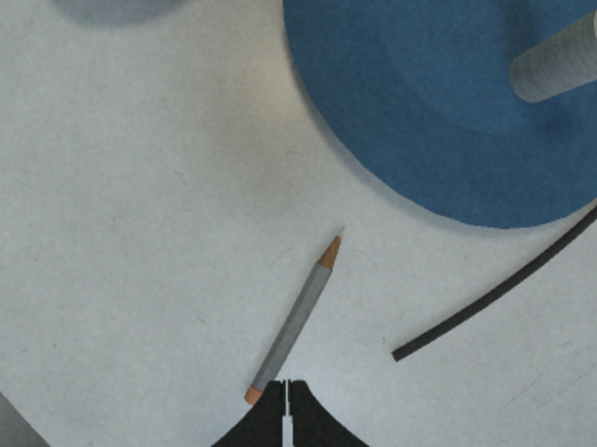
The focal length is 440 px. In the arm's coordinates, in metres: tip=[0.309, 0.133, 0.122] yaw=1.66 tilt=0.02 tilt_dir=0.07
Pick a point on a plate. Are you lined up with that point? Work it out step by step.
Plate: at (446, 30)
Where the gripper would land: (285, 315)
Gap right in the image ≈ 0.094 m
Gap up in the image ≈ 0.152 m
Image right, in the arm's axes = (cos(yaw), sin(yaw)) = (cos(1.66), sin(1.66)) = (-0.089, 0.996)
Image up, in the arm's axes = (-sin(yaw), cos(yaw)) = (-0.996, -0.089)
Move = gap right × image right + gap up × image up = 0.094 × (-0.089, 0.996) + 0.152 × (-0.996, -0.089) = (-0.160, 0.080) m
Goal = tip + move = (0.309, 0.133) + (-0.160, 0.080) = (0.149, 0.213) m
Length of the move = √((-0.160)² + 0.080²) = 0.179 m
Lined up (within 0.02 m)? 0.179 ≥ 0.02, so no
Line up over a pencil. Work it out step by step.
Pencil: at (295, 321)
Where the gripper would land: (285, 315)
Gap right in the image ≈ 0.005 m
Gap up in the image ≈ 0.000 m
Image right, in the arm's axes = (cos(yaw), sin(yaw)) = (cos(1.66), sin(1.66)) = (-0.089, 0.996)
Image up, in the arm's axes = (-sin(yaw), cos(yaw)) = (-0.996, -0.089)
Move = gap right × image right + gap up × image up = 0.005 × (-0.089, 0.996) + 0.000 × (-0.996, -0.089) = (0.000, 0.005) m
Goal = tip + move = (0.309, 0.133) + (0.000, 0.005) = (0.309, 0.138) m
Length of the move = √(0.000² + 0.005²) = 0.005 m
Already lined up (within 0.02 m)? 0.005 < 0.02, so yes
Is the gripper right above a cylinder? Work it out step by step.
Cylinder: at (576, 55)
Where the gripper would land: (285, 315)
Gap right in the image ≈ 0.131 m
Gap up in the image ≈ 0.120 m
Image right, in the arm's axes = (cos(yaw), sin(yaw)) = (cos(1.66), sin(1.66)) = (-0.089, 0.996)
Image up, in the arm's axes = (-sin(yaw), cos(yaw)) = (-0.996, -0.089)
Move = gap right × image right + gap up × image up = 0.131 × (-0.089, 0.996) + 0.120 × (-0.996, -0.089) = (-0.131, 0.120) m
Goal = tip + move = (0.309, 0.133) + (-0.131, 0.120) = (0.178, 0.253) m
Length of the move = √((-0.131)² + 0.120²) = 0.178 m
Lined up (within 0.02 m)? 0.178 ≥ 0.02, so no
